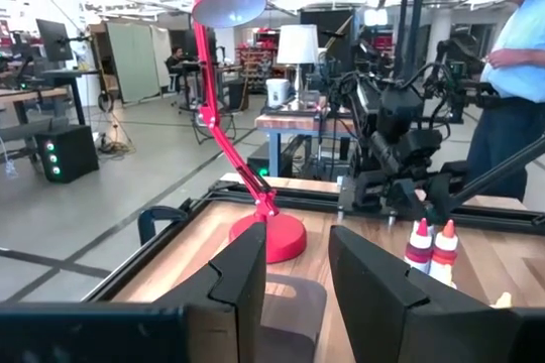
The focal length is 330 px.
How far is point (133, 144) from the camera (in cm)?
465.0
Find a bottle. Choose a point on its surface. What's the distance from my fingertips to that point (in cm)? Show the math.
Where the fingertips would meet: at (305, 241), depth ≈ 11.0 cm
Bottle: at (419, 246), depth ≈ 46.4 cm
Forward = object depth − fingertip depth = 46.4 − 11.0 = 35.4 cm
Right of the fingertips ≈ 19.6 cm
Down from the fingertips ≈ 7.0 cm
Straight-line distance = √(forward² + right² + down²) = √(35.4² + 19.6² + 7.0²) = 41.1 cm
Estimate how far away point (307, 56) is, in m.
2.032
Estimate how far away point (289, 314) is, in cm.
42.8
